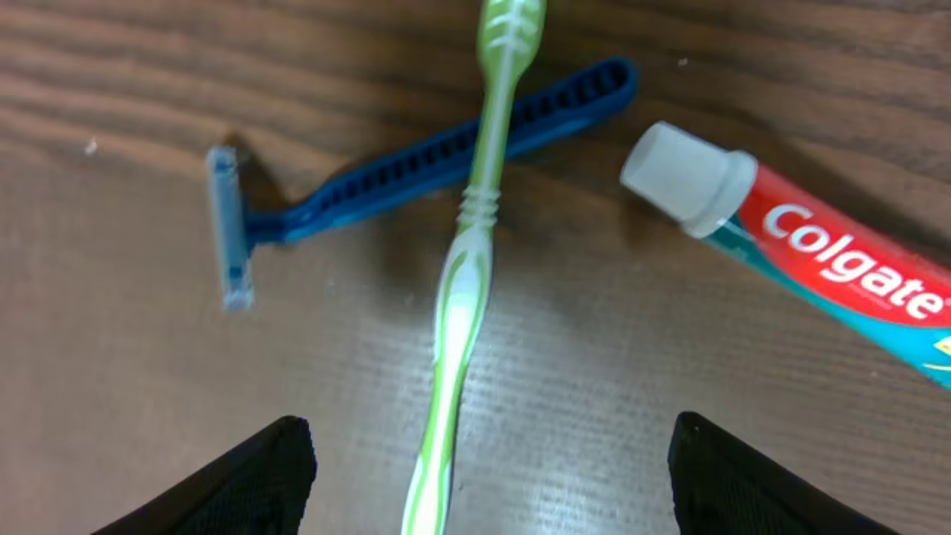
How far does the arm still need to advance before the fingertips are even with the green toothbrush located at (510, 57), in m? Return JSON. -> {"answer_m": 0.054}
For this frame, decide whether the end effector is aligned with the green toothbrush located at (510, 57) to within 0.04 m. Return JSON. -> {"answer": false}
